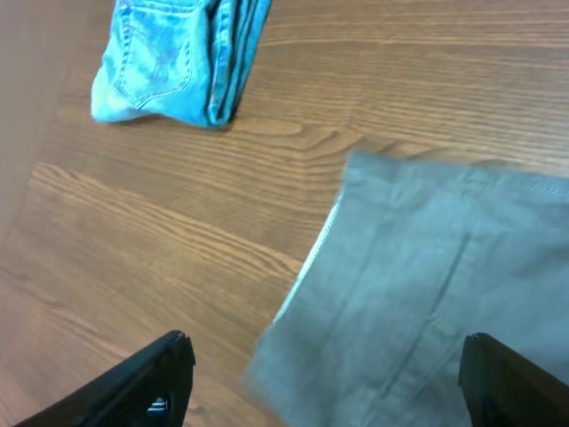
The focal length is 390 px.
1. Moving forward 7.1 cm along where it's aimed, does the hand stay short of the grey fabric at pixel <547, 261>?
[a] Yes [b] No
a
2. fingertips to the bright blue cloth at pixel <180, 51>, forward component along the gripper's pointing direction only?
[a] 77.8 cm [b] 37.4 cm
b
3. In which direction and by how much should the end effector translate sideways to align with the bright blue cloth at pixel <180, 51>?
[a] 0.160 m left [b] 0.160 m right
a
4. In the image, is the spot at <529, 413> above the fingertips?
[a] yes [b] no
b
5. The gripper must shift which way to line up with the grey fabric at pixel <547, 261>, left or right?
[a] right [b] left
a
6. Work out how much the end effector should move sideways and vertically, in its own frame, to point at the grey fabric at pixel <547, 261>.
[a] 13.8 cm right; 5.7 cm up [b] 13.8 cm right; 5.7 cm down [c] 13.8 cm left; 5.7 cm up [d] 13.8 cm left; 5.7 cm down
b
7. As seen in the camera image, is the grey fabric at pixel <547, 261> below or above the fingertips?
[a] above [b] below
a
